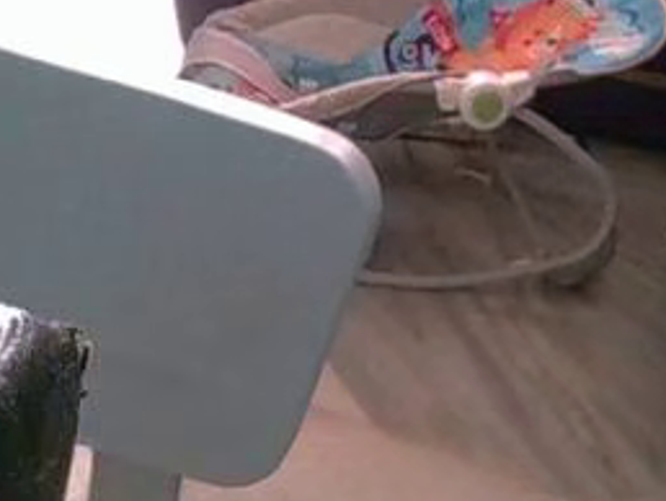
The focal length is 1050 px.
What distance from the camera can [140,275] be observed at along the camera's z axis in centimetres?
46.6

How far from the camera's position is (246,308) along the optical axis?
45.8 centimetres

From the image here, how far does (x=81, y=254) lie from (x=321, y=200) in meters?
0.115

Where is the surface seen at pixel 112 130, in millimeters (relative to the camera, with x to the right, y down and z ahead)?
(-93, -51, 449)

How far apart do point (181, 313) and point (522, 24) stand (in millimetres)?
1174

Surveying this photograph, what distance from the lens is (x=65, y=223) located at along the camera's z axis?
46.7 cm

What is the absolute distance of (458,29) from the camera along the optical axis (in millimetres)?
1574

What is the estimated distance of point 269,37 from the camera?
1.581m

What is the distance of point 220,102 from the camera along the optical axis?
0.452 metres

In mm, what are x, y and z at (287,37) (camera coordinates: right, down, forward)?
(-66, -319, 1593)

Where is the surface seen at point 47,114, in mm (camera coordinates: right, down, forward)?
(-121, -58, 454)

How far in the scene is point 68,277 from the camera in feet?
1.560

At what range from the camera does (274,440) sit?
479 mm

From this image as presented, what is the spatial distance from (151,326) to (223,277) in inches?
1.76

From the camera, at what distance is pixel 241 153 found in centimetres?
43.8
